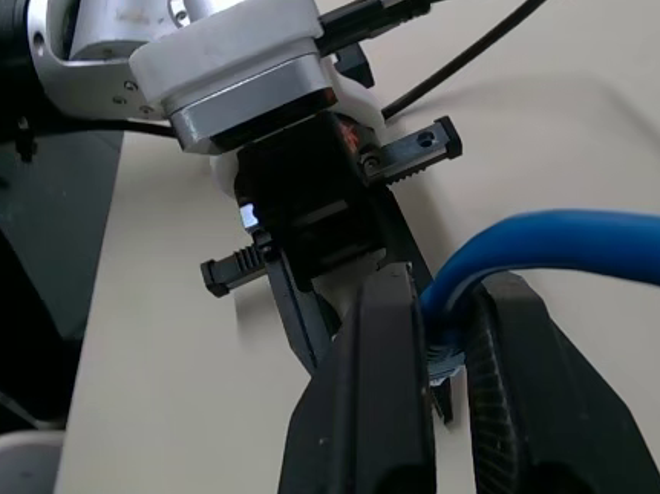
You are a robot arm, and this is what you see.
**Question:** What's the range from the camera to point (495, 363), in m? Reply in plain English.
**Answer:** Along the camera's viewing axis, point (495, 363) is 0.069 m out.

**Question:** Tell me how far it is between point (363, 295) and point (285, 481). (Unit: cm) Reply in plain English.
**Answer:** The segment joining point (363, 295) and point (285, 481) has a length of 2.8 cm.

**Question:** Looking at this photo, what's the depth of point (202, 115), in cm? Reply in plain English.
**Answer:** Point (202, 115) lies at roughly 14.7 cm from the camera.

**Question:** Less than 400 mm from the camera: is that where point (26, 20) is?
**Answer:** yes

